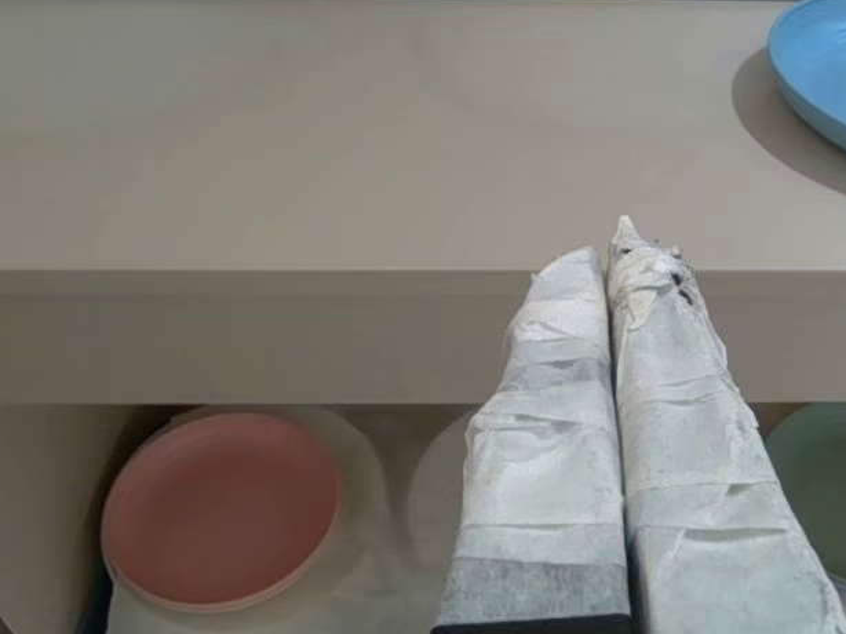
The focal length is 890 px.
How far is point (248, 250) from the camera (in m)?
0.38
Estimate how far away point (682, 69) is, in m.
0.50
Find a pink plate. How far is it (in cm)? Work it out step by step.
Pixel: (219, 516)
Endpoints: (104, 512), (336, 512)
Size in the image = 336 - 104 = 232 px
Physical size ~ 18.8 cm
Depth = focal length * physical size / size in the image = 890 * 18.8 / 232 = 72.1 cm
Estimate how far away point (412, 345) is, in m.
0.41
